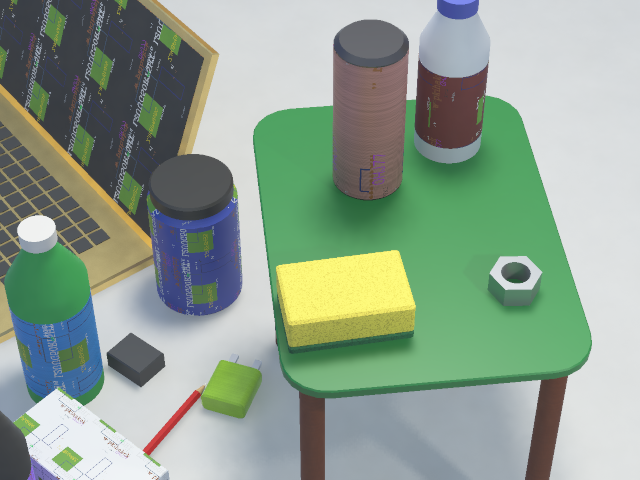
- When you look at this photo, can you tell me which of the two, the charger at <232, 387> or the sponge at <345, 301>, is positioned farther away from the camera that took it?
- the charger
- Distance of the spot at pixel <258, 378> from the lens?
- ~129 cm
- The nut at <514, 290> or the block at <135, 359>, farther from camera?
- the block
- the depth at the spot at pixel <102, 181>?
- ~145 cm
- Which is nearer to us in this shot, the spot at pixel <437, 367> or the spot at pixel <262, 300>?
- the spot at pixel <437, 367>
